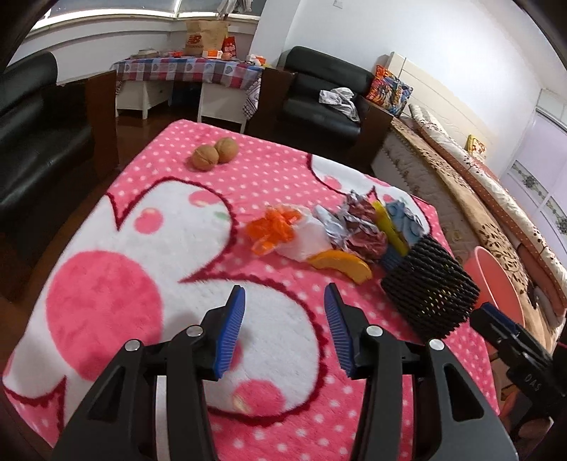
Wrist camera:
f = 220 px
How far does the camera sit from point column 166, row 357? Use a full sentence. Point column 166, row 357 sits 2.5 in from the camera.
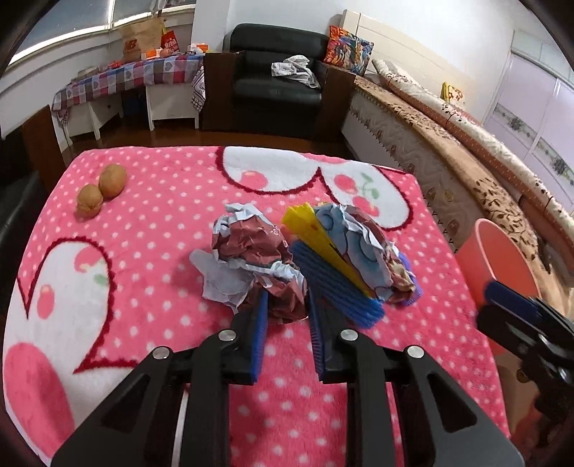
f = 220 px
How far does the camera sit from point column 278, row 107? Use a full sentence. Point column 278, row 107 sits 46.0 in from the camera.
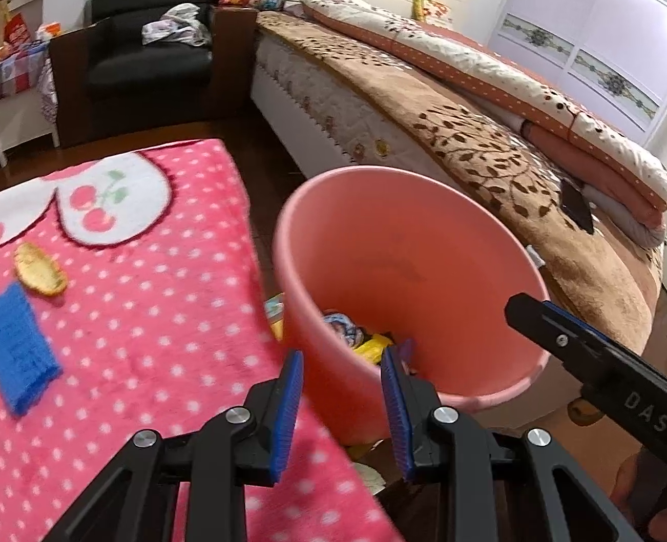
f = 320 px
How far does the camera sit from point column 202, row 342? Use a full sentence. Point column 202, row 342 sits 6.6 in from the camera.
